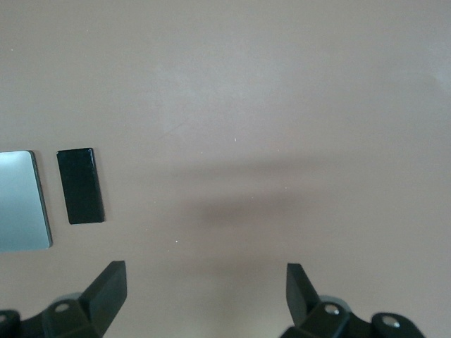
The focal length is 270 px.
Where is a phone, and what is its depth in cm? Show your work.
Location: (75, 162)
Opposite edges: (74, 149), (87, 222)
Size in the image = sqrt((87 - 74)^2 + (222 - 149)^2) = 74 px
Physical size: about 15.4 cm
Distance from the camera = focal length * physical size / size in the image = 270 * 15.4 / 74 = 56.2 cm
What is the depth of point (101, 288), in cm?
12.1
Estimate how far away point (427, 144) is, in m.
0.550
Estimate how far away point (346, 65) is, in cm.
52.6
